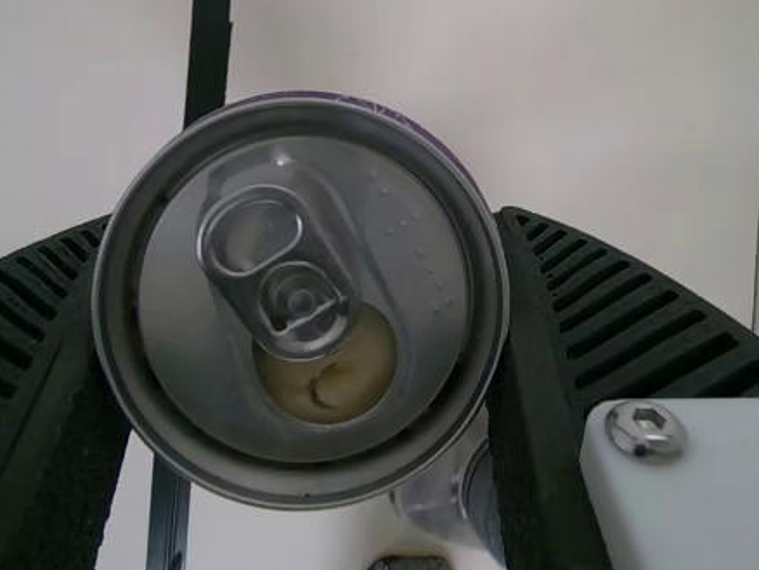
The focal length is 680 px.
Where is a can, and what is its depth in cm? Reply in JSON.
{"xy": [302, 288], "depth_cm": 8.6}
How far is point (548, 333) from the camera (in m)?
0.087
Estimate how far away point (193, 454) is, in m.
0.089
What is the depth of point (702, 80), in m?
0.382
